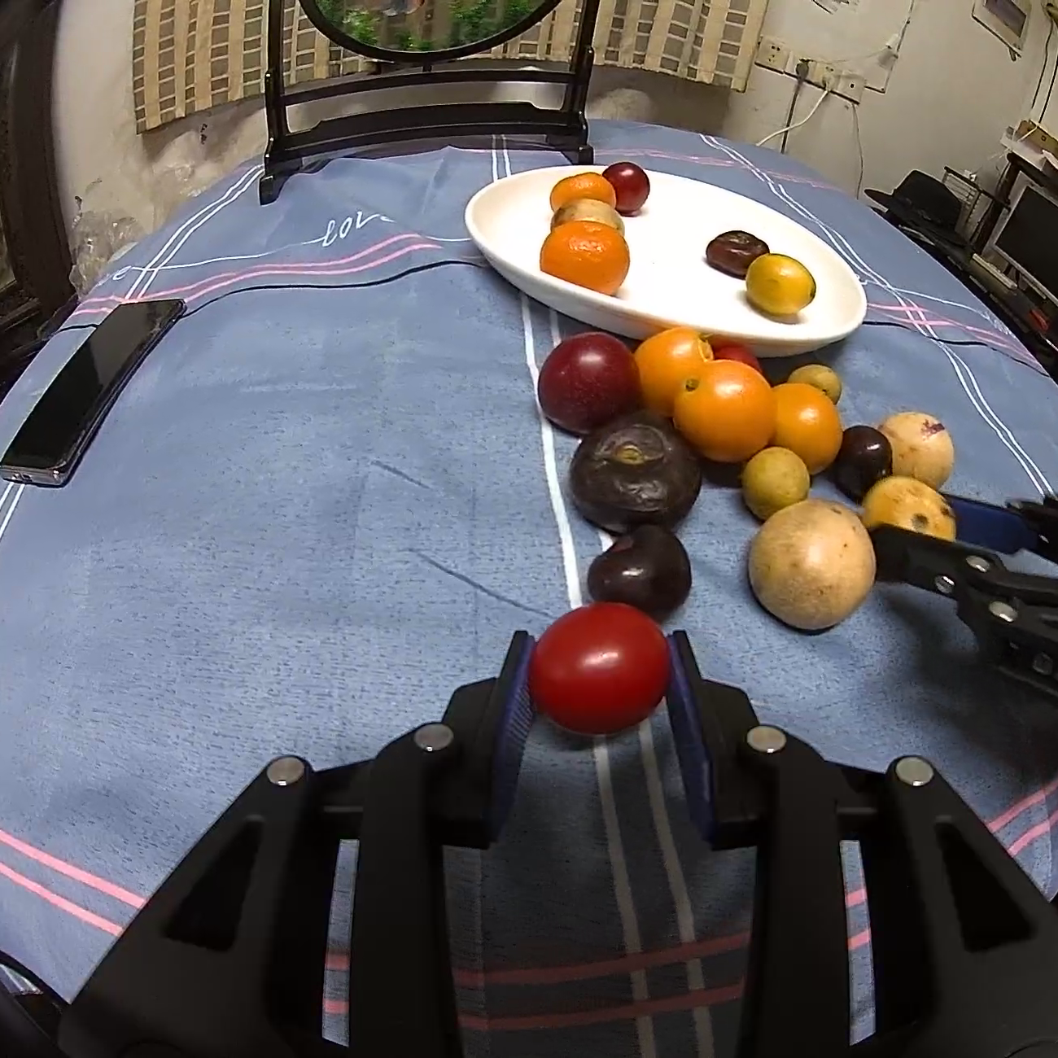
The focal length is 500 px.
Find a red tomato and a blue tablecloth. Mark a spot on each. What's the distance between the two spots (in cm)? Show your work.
Red tomato: at (598, 668), depth ≈ 10.0 cm
Blue tablecloth: at (273, 505), depth ≈ 15.4 cm
Difference in the image plane ≈ 12.3 cm
Depth difference = 15.4 - 10.0 = 5.4 cm
Total distance = √(difference in the image plane² + depth difference²) = √(12.3² + 5.4²) = 13.4 cm
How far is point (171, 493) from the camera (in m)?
0.15
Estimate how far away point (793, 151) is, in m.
1.01
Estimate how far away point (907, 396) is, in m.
0.26
